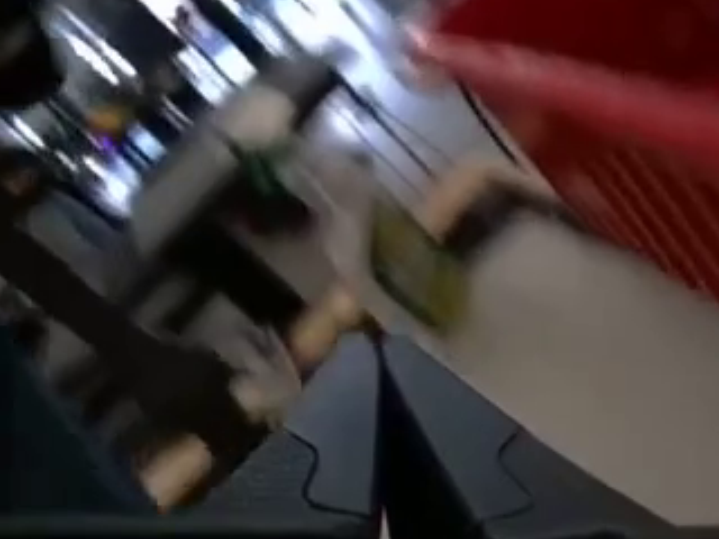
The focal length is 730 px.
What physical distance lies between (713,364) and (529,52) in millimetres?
259

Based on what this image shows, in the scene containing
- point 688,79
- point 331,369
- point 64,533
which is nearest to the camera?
point 64,533

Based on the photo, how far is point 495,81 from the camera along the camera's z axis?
1.296 feet

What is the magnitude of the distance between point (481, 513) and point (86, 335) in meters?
0.603

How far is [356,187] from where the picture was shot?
60.5 centimetres

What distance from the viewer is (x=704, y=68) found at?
59.0 centimetres

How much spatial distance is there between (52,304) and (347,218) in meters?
0.256

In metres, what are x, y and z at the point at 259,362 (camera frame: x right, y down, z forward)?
(-0.113, 0.103, 0.815)

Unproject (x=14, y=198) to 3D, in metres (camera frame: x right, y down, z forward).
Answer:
(-0.276, -0.056, 0.561)

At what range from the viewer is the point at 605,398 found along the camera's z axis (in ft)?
1.689

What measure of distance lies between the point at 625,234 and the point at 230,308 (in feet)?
2.375

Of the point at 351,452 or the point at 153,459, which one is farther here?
the point at 153,459

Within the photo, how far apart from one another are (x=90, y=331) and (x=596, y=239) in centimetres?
43.9

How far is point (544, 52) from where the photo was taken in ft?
1.854

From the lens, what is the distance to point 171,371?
2.154 ft

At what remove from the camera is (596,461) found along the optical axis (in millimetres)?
486

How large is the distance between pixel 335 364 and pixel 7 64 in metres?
0.272

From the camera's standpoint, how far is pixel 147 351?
0.643 metres

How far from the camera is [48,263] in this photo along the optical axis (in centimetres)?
58.7

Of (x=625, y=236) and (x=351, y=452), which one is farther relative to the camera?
(x=625, y=236)

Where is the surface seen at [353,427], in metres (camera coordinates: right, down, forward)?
(-0.001, 0.015, 0.073)

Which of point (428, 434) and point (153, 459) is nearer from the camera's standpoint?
point (428, 434)

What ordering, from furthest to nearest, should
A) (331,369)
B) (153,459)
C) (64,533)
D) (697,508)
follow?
(153,459) → (697,508) → (331,369) → (64,533)
